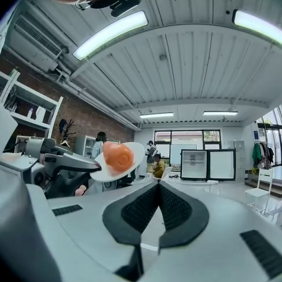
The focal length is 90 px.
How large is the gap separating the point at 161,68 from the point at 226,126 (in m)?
4.234

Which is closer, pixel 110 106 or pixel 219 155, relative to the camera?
pixel 219 155

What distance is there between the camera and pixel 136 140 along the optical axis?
5.095m

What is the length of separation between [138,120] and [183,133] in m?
2.516

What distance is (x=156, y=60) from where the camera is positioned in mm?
1317

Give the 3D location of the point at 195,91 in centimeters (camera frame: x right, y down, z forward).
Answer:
(146.4, -138.1, 187.9)

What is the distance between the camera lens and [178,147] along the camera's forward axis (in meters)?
3.793

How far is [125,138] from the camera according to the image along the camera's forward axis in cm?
433.3

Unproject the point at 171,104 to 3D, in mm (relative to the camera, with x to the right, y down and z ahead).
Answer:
(911, -1109, 2406)

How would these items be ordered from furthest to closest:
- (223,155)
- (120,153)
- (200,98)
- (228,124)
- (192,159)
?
(228,124)
(200,98)
(192,159)
(223,155)
(120,153)

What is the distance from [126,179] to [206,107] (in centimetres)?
366.3

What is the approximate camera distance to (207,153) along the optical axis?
104.2 centimetres

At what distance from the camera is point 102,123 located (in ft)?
10.234

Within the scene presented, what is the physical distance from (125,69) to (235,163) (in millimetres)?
2696

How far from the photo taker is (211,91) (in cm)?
166.8

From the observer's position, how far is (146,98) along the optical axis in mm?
2604

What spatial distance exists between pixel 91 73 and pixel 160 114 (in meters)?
2.327

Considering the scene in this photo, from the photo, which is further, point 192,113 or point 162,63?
point 192,113

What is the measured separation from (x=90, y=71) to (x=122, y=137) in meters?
2.906

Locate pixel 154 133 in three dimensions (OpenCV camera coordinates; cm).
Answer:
(75.1, -43.8, 480.7)

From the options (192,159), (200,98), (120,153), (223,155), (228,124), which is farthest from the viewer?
(228,124)

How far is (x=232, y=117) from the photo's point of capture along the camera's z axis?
2.478 meters

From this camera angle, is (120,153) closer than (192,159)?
Yes
